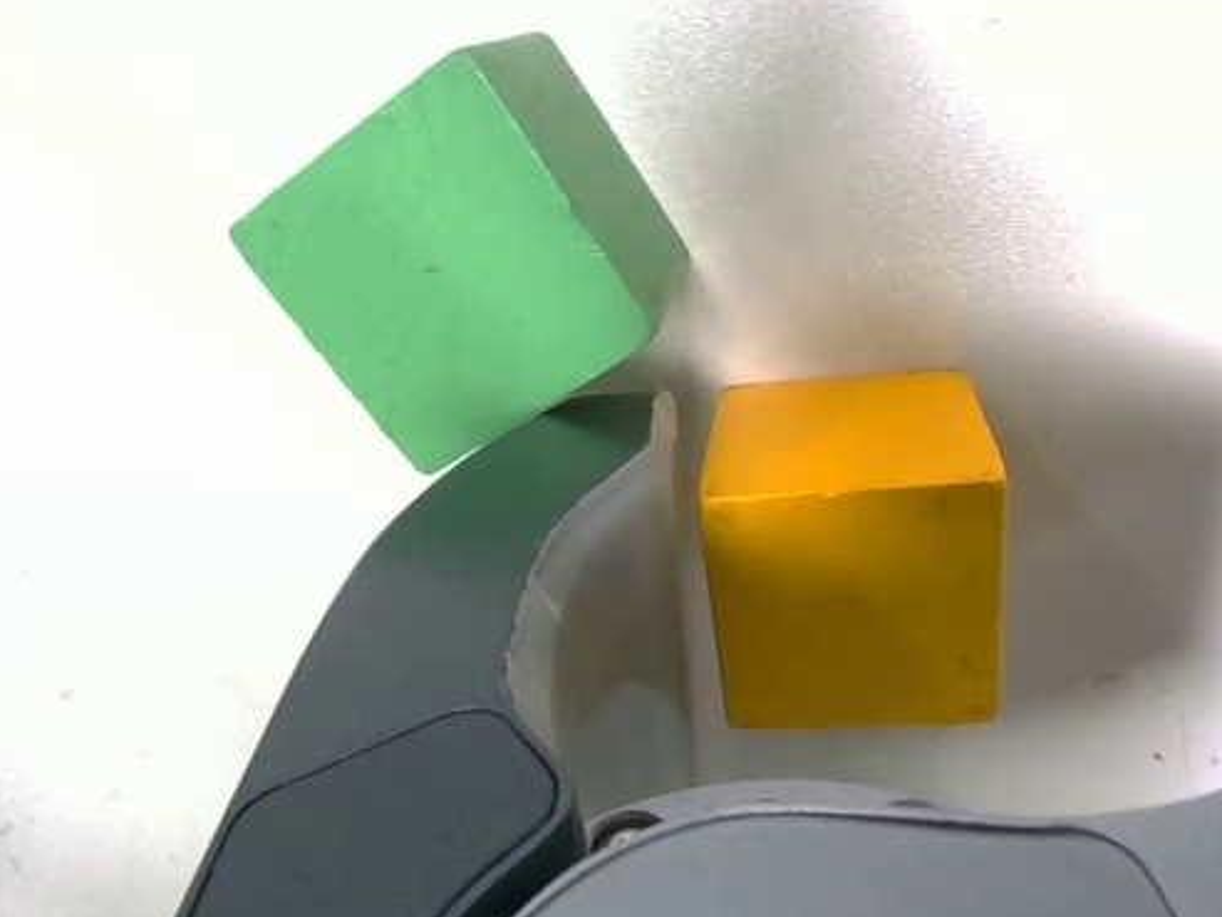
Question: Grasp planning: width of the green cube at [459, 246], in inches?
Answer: ~2.1 in

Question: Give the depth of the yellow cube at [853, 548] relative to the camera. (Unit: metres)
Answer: ~0.123 m

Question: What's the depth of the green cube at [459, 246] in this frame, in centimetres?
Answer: ~11.7 cm

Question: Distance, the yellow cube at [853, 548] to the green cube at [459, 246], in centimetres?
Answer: ~6.2 cm

